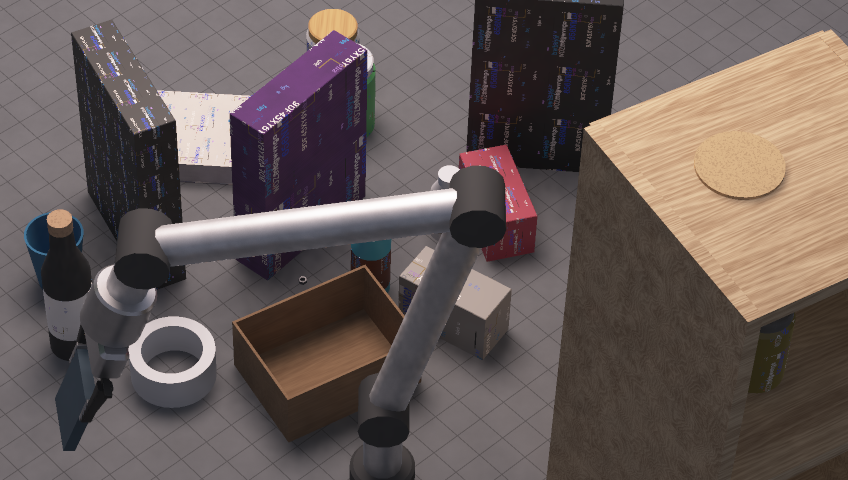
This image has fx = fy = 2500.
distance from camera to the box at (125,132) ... 10 ft
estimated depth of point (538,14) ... 10 ft
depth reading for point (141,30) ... 12 ft
